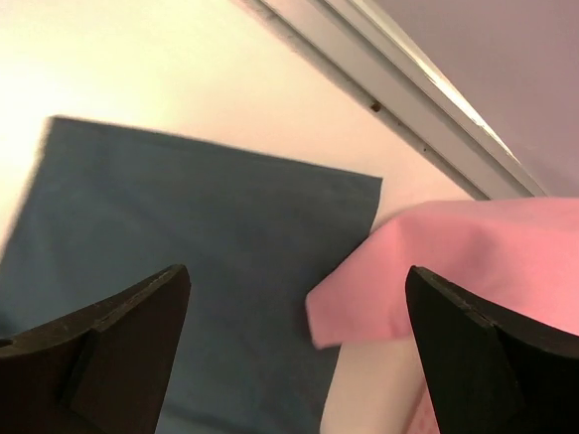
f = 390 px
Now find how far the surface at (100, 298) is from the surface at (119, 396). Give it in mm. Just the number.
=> 126
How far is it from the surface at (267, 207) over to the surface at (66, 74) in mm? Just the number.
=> 124
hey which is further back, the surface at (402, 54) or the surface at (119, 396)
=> surface at (402, 54)
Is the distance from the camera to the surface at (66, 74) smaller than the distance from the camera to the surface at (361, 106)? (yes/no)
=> yes
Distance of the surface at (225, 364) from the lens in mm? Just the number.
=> 233
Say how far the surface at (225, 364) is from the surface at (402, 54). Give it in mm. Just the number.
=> 242
